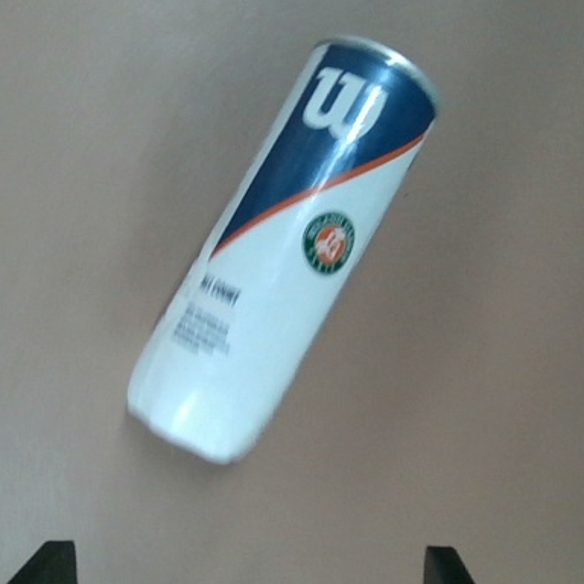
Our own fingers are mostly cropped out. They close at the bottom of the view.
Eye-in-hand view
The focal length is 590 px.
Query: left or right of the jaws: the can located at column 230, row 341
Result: left
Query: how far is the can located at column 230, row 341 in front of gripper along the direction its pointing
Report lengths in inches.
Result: 4.6 in along the approach axis.
